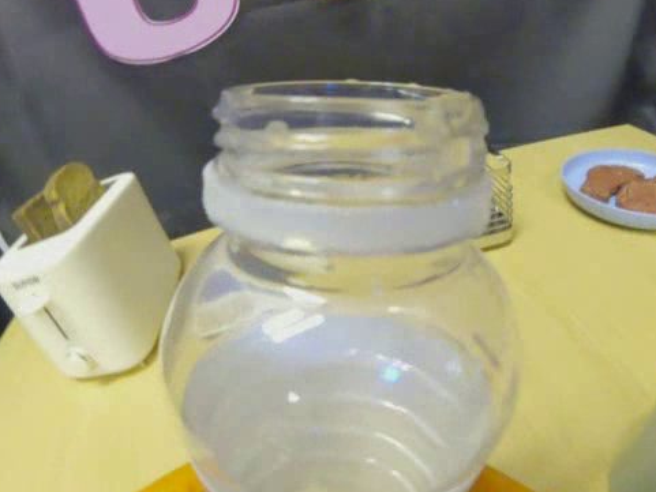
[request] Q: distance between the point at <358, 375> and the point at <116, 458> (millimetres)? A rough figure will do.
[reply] 351
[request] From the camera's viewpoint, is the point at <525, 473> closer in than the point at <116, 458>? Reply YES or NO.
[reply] YES
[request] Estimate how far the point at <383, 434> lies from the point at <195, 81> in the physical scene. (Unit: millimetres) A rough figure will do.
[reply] 745
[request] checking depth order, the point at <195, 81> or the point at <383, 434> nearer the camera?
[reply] point at <383, 434>
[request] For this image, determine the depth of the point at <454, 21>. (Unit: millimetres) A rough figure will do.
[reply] 667
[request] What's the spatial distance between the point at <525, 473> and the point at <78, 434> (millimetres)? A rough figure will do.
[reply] 382
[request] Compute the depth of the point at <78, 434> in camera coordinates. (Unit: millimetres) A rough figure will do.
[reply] 337
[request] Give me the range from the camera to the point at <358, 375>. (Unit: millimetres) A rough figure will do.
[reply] 67
